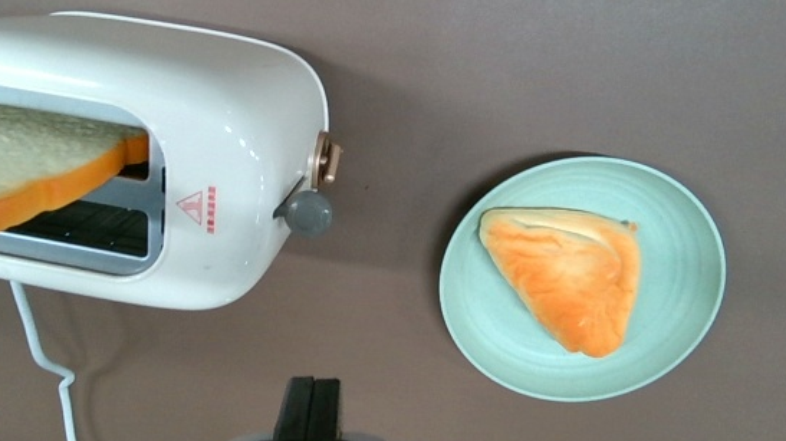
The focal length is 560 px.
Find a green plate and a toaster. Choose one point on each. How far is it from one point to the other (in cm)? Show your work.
Green plate: at (489, 322), depth ≈ 43.7 cm
Toaster: at (183, 231), depth ≈ 26.7 cm
Gap in the image plane ≈ 20.5 cm
Depth gap = 43.7 - 26.7 = 17.0 cm
Distance = sqrt(gap in the image plane^2 + depth gap^2) = sqrt(20.5^2 + 17.0^2) = 26.6 cm
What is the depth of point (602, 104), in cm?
37.6
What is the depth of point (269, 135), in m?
0.265
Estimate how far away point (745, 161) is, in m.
0.377
